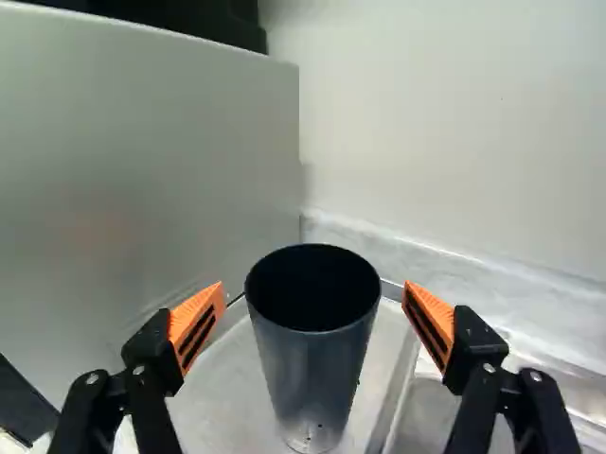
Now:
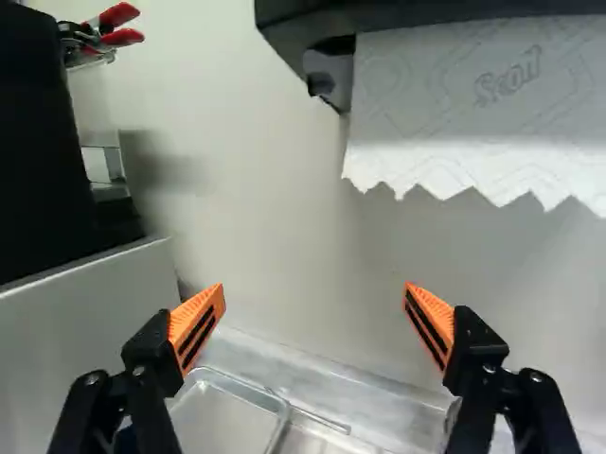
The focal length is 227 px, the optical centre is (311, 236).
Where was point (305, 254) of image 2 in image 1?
[498, 84]
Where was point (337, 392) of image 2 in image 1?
[497, 289]
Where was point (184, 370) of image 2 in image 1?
on the gripper
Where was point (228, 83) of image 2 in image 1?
out of view
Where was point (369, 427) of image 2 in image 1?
[537, 336]
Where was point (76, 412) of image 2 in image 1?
on the gripper
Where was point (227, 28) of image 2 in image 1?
out of view
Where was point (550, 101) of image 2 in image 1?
out of view
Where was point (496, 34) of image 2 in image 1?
out of view
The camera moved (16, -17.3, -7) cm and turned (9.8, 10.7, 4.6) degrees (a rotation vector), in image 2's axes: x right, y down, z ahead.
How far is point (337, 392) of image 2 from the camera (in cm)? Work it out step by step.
Match in image 1: (497, 289)
Lens distortion: small
With the camera's turn undone = (497, 289) rotated by (-9.8, -10.7, -4.6) degrees = (446, 310)
Parallax in x = 446 - 337 = 109 px
Pixels from centre = 446 - 311 = 135 px
Depth = (focal length × move right - pixels from centre × move ahead) / parallax = (227 × 16 - 135 × (-7)) / 109 = (3632 - (-945)) / 109 = 4577 / 109 = 42.0 cm
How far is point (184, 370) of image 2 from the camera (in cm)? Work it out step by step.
Match in image 1: it moves with the camera, so can't triangulate
Depth by eye ≈ 12.7 cm
